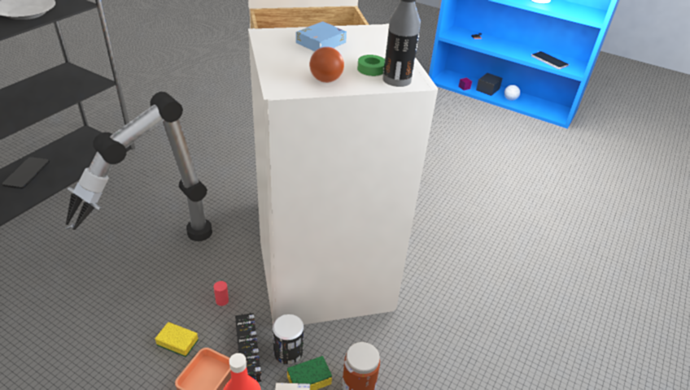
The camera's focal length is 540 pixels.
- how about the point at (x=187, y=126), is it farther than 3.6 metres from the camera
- nope
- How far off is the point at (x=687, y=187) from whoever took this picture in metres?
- roughly 2.00 metres
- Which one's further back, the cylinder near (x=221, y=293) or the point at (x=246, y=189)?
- the point at (x=246, y=189)
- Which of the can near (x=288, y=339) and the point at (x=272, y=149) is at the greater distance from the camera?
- the can near (x=288, y=339)
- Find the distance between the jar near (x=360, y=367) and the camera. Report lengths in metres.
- roughly 1.19 metres
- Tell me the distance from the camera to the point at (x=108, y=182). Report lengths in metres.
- roughly 1.83 metres
